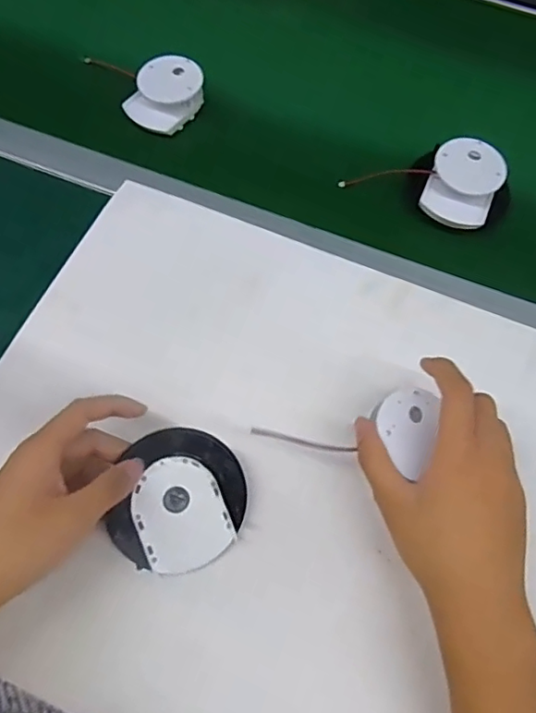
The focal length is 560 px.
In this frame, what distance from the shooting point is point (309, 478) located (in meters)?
0.430

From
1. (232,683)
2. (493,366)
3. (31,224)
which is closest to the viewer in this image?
(232,683)

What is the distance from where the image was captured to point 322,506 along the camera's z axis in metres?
0.425

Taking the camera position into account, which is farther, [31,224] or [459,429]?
[31,224]

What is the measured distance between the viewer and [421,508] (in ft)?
1.173

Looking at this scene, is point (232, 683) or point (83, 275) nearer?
point (232, 683)

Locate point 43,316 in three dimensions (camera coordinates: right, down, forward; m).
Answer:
(-0.187, -0.036, 0.478)

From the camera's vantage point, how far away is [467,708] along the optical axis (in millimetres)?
331

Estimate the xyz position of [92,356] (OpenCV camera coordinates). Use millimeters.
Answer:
(-150, -3, 494)

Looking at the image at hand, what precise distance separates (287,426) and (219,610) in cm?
16.6

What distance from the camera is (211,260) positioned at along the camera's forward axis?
51.0 cm

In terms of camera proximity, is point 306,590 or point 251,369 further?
point 251,369

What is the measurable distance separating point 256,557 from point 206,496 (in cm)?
5.6

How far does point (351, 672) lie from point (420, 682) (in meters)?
0.044

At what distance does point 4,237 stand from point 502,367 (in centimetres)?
57.9

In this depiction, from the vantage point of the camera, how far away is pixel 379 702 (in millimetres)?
383

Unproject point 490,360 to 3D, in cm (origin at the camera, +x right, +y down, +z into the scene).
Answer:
(19.7, 0.2, 48.9)

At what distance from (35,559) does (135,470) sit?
0.251ft

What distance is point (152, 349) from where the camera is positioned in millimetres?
508

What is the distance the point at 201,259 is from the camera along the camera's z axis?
20.02 inches

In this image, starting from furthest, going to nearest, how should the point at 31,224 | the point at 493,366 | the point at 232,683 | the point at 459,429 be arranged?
the point at 31,224 → the point at 493,366 → the point at 232,683 → the point at 459,429

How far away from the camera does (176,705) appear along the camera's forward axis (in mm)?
391

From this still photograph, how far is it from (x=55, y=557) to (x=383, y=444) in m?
0.214
